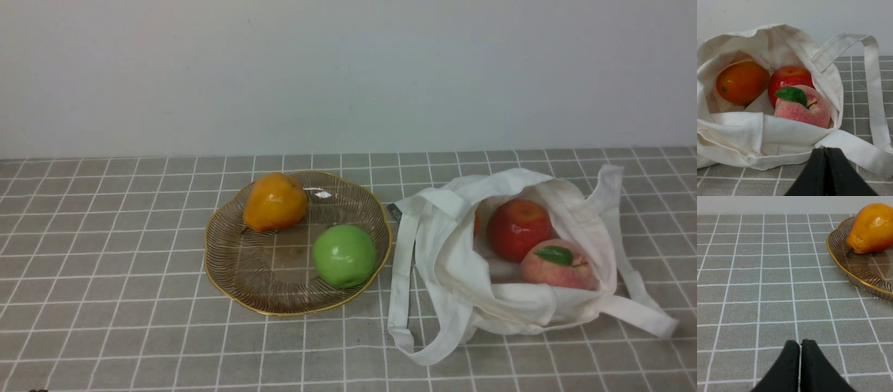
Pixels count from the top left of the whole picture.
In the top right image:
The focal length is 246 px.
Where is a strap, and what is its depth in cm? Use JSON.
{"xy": [856, 152], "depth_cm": 23.8}
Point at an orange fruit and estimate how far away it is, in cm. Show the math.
Location: (742, 82)
Endpoints: (724, 99), (759, 65)
Size in the image = √((759 - 724)² + (99 - 65)²) = 49 px
Physical size ≈ 6.6 cm
Distance = focal length × physical size / size in the image = 246 × 6.6 / 49 = 33.1 cm
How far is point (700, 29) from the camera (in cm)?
54.9
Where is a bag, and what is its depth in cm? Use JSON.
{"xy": [748, 133], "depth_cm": 24.7}
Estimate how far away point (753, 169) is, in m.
0.304
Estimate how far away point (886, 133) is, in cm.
32.9
